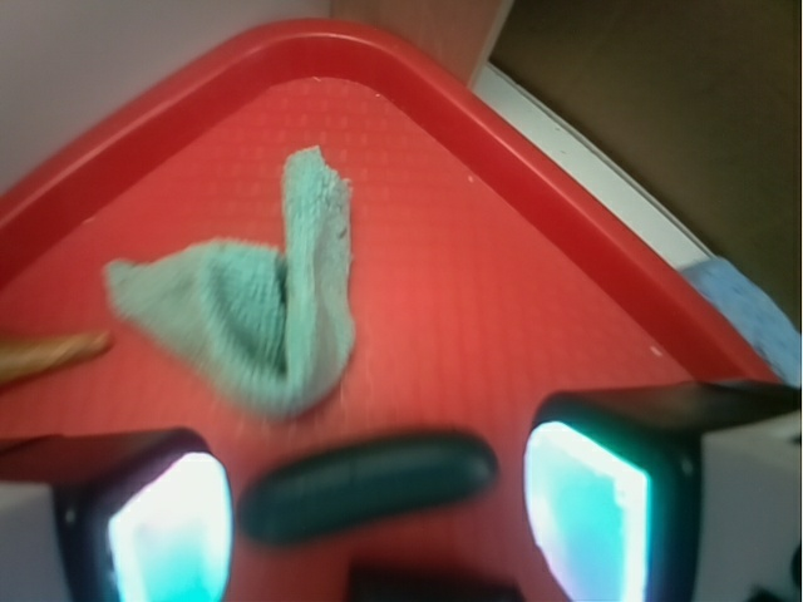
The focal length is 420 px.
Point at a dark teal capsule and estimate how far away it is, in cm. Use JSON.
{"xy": [366, 484], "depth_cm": 10.9}
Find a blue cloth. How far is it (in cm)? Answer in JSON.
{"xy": [270, 315], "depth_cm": 10.2}
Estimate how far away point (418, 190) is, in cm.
16.4
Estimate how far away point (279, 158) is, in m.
0.16
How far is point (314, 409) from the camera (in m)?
0.14
